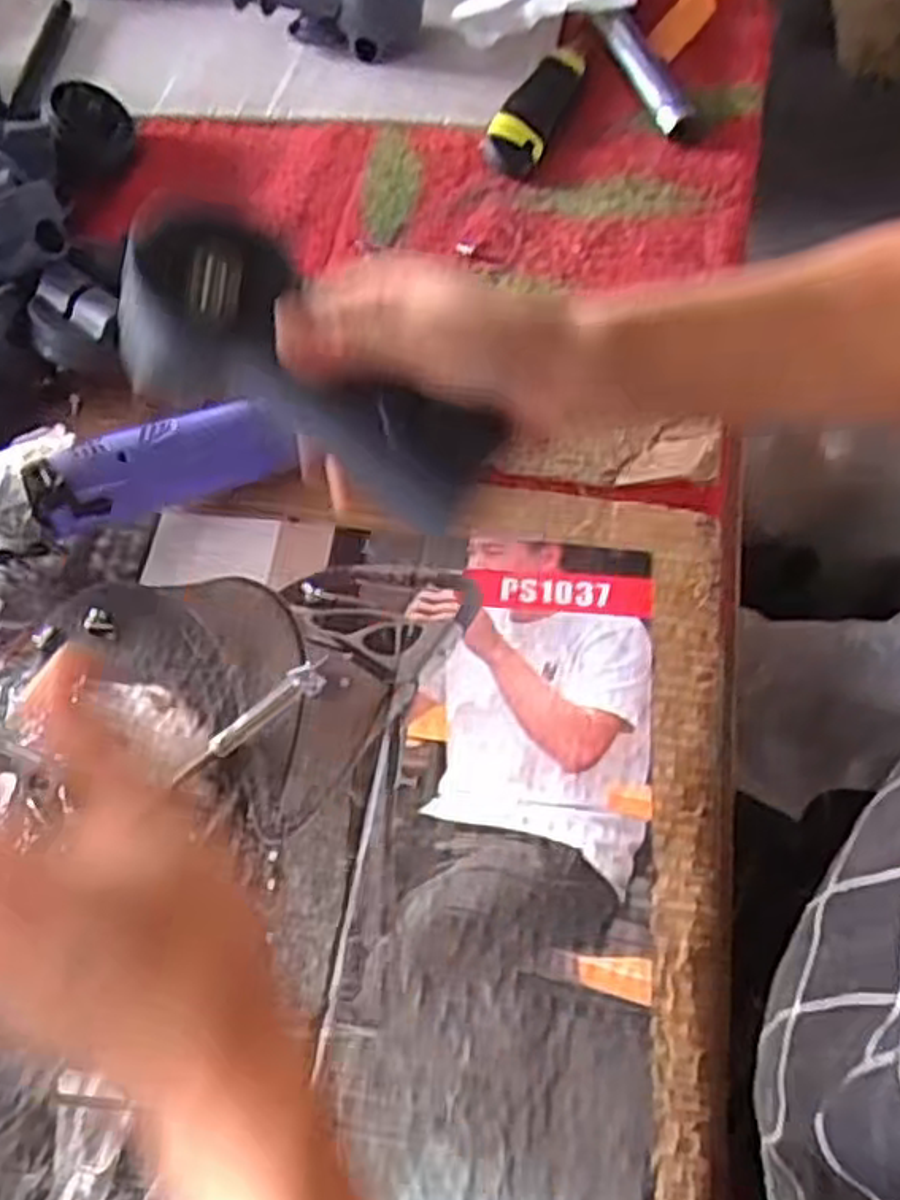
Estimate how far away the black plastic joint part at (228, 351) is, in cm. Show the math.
Opposite edges: (124, 250), (481, 482)
Physical size ≈ 16.8 cm
Apparent size = √((481 − 124)² + (482 − 250)²) = 426 px
Focal length ≈ 990 px
Distance = focal length × physical size / apparent size = 990 × 16.8 / 426 = 39.0 cm
